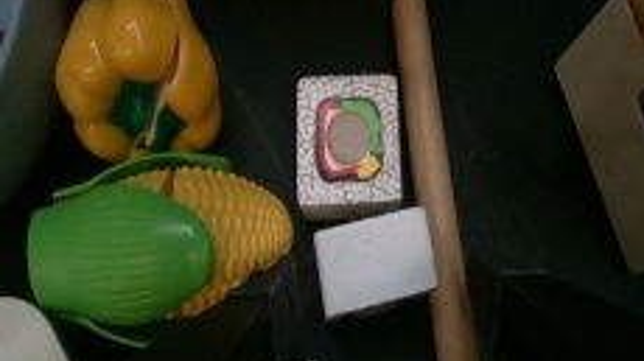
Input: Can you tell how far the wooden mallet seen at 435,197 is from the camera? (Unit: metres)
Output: ~0.17 m
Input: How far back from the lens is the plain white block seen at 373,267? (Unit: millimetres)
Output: ~140 mm
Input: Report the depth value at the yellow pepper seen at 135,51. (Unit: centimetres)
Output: ~14 cm
